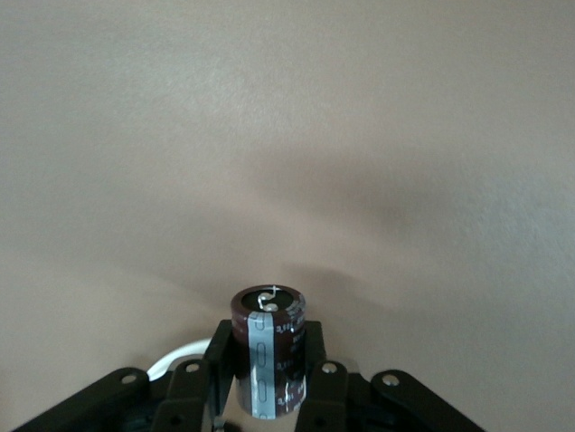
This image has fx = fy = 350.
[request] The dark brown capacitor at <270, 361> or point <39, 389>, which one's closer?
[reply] The dark brown capacitor at <270, 361>
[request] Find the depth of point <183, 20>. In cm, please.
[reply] 18.5 cm
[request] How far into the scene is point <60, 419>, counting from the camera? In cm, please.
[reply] 9.1 cm
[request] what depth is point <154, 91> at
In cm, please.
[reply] 19.4 cm
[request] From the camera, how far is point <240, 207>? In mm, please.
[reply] 202 mm
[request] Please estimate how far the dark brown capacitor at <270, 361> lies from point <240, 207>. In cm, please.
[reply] 9.5 cm
